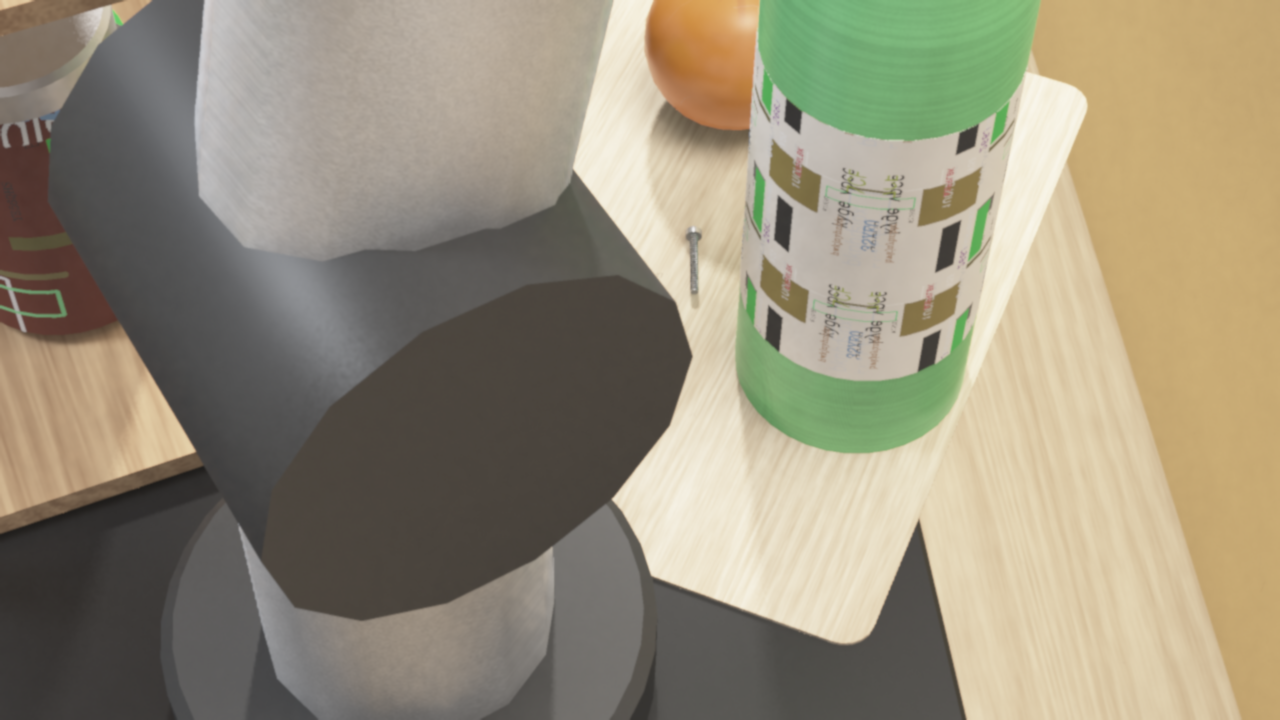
Okay, the bolt at (x=694, y=238) versus pixel (x=373, y=342): which one's closer to the camera?
pixel (x=373, y=342)

Pixel (x=30, y=149): more than 18 inches from the lens or not?
yes

Please compute the straight-line distance between pixel (x=513, y=218) and the bolt at (x=694, y=238). No need to be exact. Don't use digits.
twelve inches

Depth to pixel (x=789, y=281), please. No need to be exact. Don't use digits.
twenty-eight inches

is pixel (x=750, y=193) more distant from the lens than pixel (x=513, y=218)
yes

Give the depth of pixel (x=220, y=94) relative to the camera. No need to be exact. Don't use digits.
nineteen inches

Could you estimate how far pixel (x=735, y=359) is from the camera? No need to be exact. Don't use digits.
thirty-one inches

